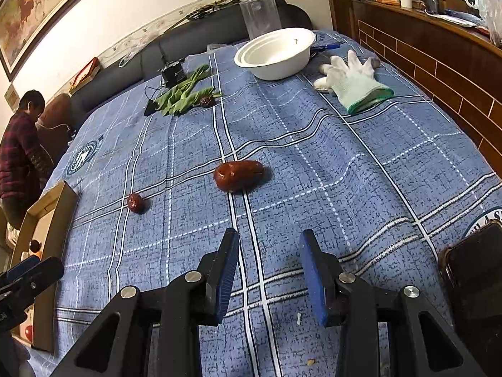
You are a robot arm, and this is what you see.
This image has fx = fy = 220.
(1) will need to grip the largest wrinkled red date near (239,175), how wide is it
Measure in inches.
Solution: 1.1 in
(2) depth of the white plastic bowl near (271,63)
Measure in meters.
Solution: 0.305 m
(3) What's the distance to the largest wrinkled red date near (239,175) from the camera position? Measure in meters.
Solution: 0.202 m
